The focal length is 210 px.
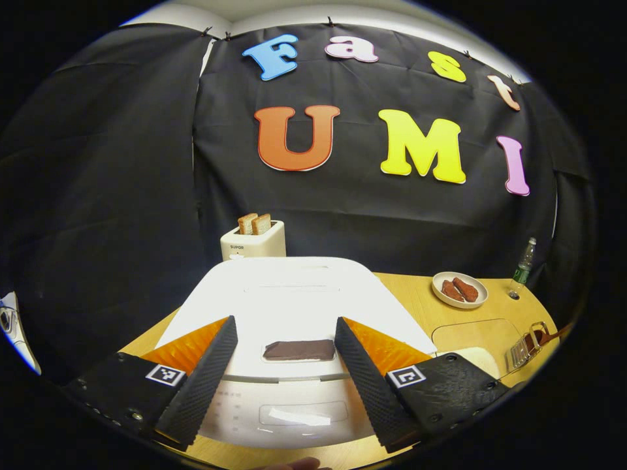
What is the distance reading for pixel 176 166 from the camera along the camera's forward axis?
1.903 feet

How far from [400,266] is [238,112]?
0.87 meters

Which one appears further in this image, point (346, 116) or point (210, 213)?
point (210, 213)

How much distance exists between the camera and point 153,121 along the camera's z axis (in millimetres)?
441

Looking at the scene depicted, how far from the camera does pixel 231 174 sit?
0.66 metres

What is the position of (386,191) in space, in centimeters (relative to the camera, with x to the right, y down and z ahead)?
(24.2, -16.0, 63.9)

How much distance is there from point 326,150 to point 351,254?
1.334ft

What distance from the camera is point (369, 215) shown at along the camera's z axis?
0.67 m

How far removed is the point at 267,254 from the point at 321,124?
50.3 centimetres

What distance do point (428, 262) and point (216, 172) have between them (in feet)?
2.81

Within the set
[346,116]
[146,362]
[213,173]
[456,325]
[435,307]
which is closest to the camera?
[146,362]

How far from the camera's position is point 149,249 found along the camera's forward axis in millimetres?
546

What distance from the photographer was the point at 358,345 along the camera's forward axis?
0.11 m

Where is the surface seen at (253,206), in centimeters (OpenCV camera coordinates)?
(-20.5, -11.2, 69.1)

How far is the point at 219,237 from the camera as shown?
0.74m

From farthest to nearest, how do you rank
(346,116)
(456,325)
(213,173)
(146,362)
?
1. (213,173)
2. (346,116)
3. (456,325)
4. (146,362)

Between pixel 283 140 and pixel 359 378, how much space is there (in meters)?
0.71

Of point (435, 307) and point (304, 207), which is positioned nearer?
point (435, 307)

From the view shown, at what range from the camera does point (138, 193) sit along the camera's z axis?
1.575 feet

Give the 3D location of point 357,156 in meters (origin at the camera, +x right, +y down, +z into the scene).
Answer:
(0.146, -0.284, 0.619)

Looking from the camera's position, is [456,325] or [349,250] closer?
[456,325]

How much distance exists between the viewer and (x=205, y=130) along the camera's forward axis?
60.8cm

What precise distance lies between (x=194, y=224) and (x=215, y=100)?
1.858ft
